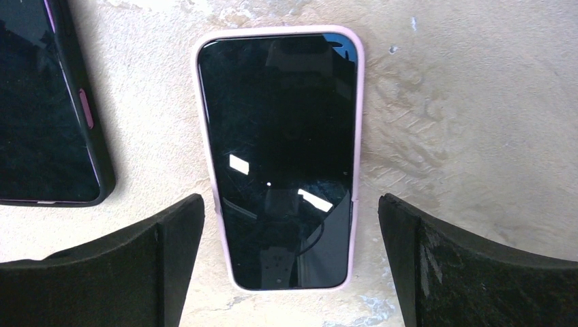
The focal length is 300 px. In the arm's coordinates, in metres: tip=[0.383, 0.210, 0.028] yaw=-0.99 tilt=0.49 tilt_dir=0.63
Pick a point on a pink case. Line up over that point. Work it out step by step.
Pink case: at (283, 153)
Spot straight below the gripper: (291, 193)
Error right in the picture ≈ -0.003 m
Error up in the picture ≈ 0.022 m
Picture right, in the arm's axes = (cos(yaw), sin(yaw)) = (cos(-0.99), sin(-0.99)) = (0.549, -0.836)
Picture up, in the arm's axes = (-sin(yaw), cos(yaw)) = (0.836, 0.549)
Move = error right × picture right + error up × picture up = -0.003 × (0.549, -0.836) + 0.022 × (0.836, 0.549) = (0.017, 0.015) m
Target = tip + move = (0.383, 0.210) + (0.017, 0.015) = (0.400, 0.225) m
Distance to move = √(0.017² + 0.015²) = 0.023 m
Already lined up (within 0.02 m)? 0.023 ≥ 0.02, so no
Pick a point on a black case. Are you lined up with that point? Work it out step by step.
Black case: at (48, 102)
Spot straight below the gripper: (291, 193)
Error right in the picture ≈ -0.111 m
Error up in the picture ≈ 0.048 m
Picture right, in the arm's axes = (cos(yaw), sin(yaw)) = (cos(-0.99), sin(-0.99)) = (0.549, -0.836)
Picture up, in the arm's axes = (-sin(yaw), cos(yaw)) = (0.836, 0.549)
Move = error right × picture right + error up × picture up = -0.111 × (0.549, -0.836) + 0.048 × (0.836, 0.549) = (-0.021, 0.119) m
Target = tip + move = (0.383, 0.210) + (-0.021, 0.119) = (0.362, 0.329) m
Distance to move = √((-0.021)² + 0.119²) = 0.121 m
Lined up (within 0.02 m)? 0.121 ≥ 0.02, so no
